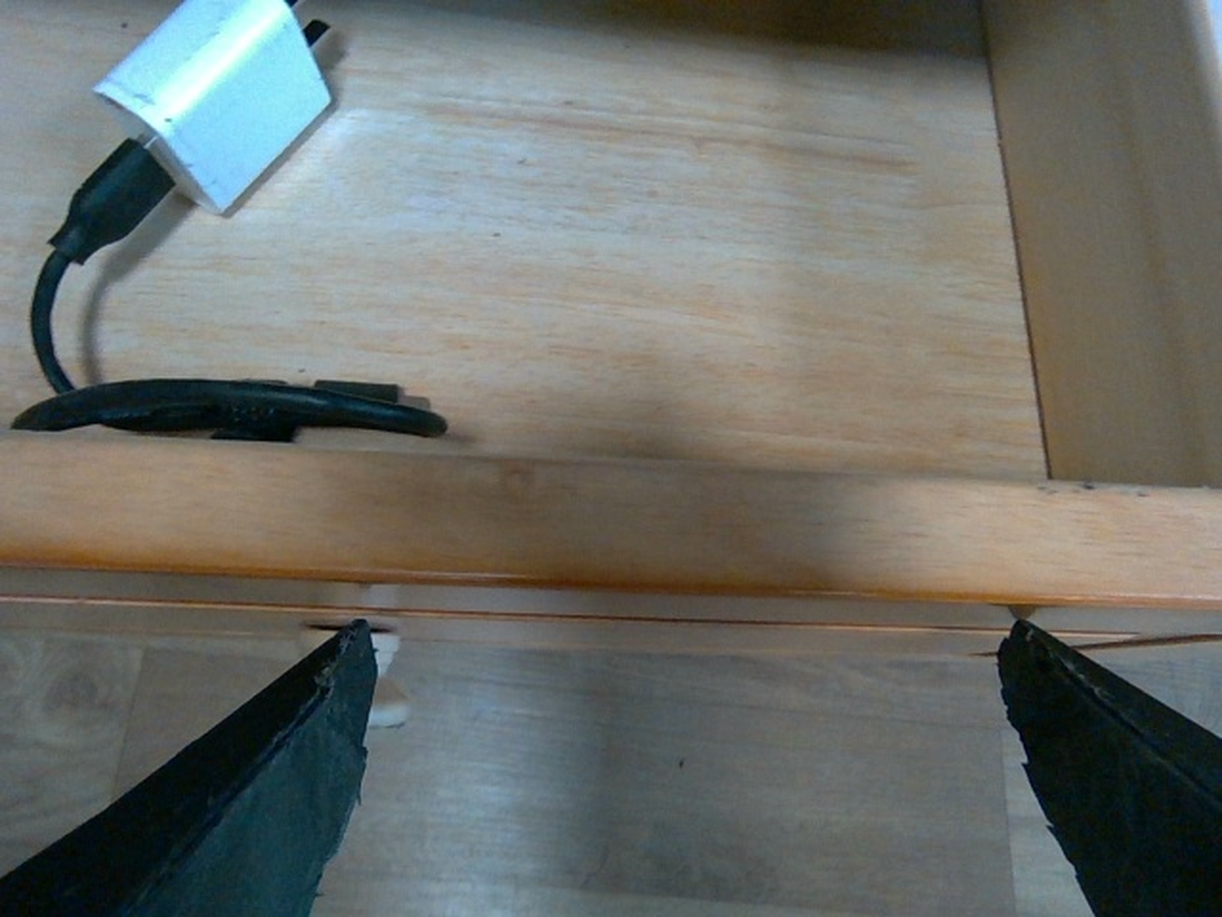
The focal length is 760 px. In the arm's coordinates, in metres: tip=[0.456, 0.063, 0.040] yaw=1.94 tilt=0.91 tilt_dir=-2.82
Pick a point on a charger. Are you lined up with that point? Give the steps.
Charger: at (222, 86)
Going straight down, the gripper lands at: (583, 744)
Error right in the image ~ -0.106 m
Error up in the image ~ 0.143 m
Image right, in the arm's axes = (cos(yaw), sin(yaw)) = (cos(1.94), sin(1.94)) = (-0.361, 0.933)
Image up, in the arm's axes = (-sin(yaw), cos(yaw)) = (-0.933, -0.361)
Move = error right * image right + error up * image up = -0.106 * (-0.361, 0.933) + 0.143 * (-0.933, -0.361) = (-0.095, -0.151) m
Goal = tip + move = (0.456, 0.063) + (-0.095, -0.151) = (0.361, -0.088) m
Length of the move = sqrt((-0.095)**2 + (-0.151)**2) = 0.178 m
Lined up (within 0.02 m)? 0.178 >= 0.02, so no
